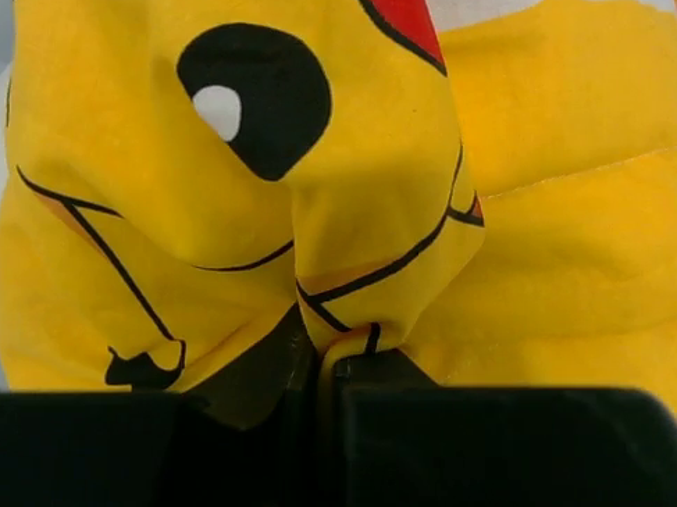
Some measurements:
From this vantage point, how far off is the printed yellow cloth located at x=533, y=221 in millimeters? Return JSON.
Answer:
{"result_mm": 123}
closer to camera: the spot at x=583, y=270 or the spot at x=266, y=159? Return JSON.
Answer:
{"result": "spot at x=266, y=159"}
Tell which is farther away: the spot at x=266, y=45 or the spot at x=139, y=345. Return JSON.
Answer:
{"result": "spot at x=139, y=345"}
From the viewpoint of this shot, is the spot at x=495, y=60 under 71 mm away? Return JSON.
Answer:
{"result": false}
